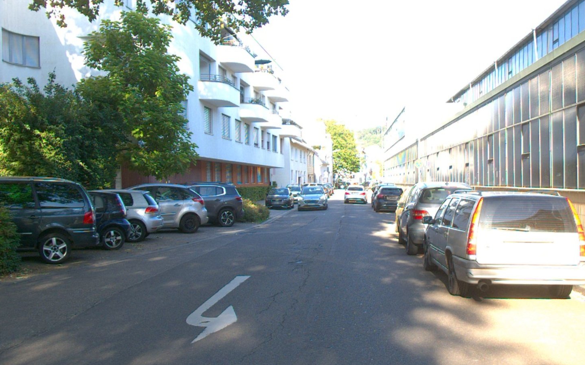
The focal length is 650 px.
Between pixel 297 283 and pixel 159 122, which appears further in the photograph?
pixel 159 122

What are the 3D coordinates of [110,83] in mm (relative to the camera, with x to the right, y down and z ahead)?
(-7777, -4034, 28422)

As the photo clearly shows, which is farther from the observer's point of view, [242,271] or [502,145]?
[502,145]

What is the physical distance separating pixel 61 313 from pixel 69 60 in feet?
95.7

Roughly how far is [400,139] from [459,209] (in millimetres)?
59910

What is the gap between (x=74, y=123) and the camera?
85.1 feet

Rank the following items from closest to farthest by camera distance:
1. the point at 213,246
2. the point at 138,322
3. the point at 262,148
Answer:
1. the point at 138,322
2. the point at 213,246
3. the point at 262,148

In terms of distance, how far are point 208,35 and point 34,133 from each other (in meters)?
9.45

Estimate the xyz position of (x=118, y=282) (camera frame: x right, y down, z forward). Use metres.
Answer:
(-2.82, 1.55, 10.77)

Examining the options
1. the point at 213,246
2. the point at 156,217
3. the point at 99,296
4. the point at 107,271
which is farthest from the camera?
the point at 156,217

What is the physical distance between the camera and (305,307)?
26.0 ft

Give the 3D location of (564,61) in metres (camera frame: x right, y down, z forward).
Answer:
(6.77, -2.87, 15.91)

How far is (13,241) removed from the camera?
1263 cm

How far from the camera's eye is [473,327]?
6810 mm

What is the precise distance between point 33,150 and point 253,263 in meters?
14.3

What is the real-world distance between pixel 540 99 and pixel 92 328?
14531 millimetres

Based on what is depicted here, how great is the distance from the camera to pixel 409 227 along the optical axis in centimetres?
1468

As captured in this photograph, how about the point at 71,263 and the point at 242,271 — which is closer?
the point at 242,271

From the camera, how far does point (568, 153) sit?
624 inches

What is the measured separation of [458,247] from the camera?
28.5 feet

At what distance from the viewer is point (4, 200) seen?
12725 millimetres

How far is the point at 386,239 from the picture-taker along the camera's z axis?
17904 mm

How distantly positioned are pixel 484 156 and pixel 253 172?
37863 millimetres
